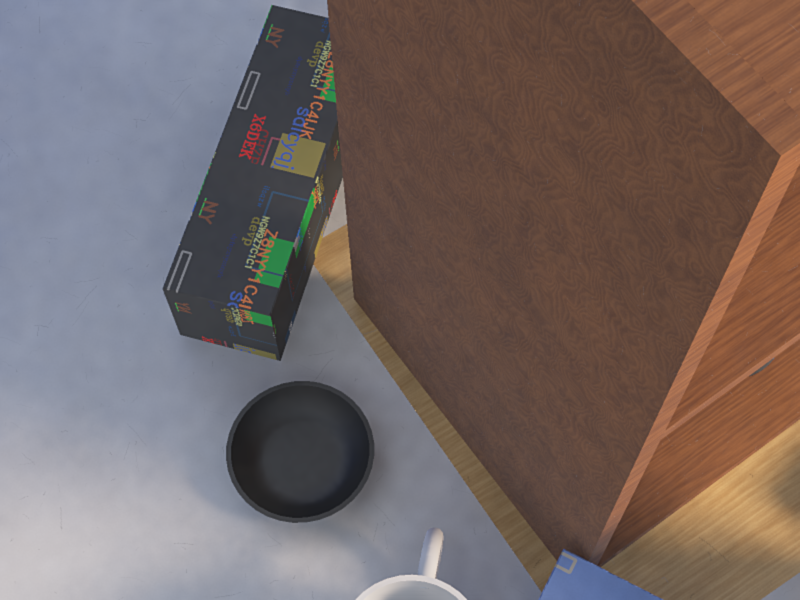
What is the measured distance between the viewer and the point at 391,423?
87.9 cm

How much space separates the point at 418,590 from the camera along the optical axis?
76.8cm

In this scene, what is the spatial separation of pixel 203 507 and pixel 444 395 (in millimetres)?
162

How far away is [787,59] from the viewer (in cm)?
38.7

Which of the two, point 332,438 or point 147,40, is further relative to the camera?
point 147,40

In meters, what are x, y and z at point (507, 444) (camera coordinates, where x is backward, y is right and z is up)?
(-0.787, 0.060, -0.081)

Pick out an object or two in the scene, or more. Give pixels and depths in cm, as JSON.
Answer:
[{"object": "box", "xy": [263, 195], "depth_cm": 86.3}]

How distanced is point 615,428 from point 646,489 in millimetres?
247

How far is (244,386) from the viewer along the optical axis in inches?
35.02

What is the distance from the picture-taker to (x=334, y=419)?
872 mm

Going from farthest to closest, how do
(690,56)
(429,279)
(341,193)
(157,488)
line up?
(341,193) → (157,488) → (429,279) → (690,56)

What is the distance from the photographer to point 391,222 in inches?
28.92

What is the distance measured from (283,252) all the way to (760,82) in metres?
0.495

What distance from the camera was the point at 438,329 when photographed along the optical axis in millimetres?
775

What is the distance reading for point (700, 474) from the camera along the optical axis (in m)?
0.850

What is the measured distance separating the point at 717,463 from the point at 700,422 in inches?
1.08

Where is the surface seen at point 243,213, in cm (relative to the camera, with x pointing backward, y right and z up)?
(-85.8, -9.6, 5.3)

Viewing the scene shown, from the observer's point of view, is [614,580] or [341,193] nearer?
[614,580]
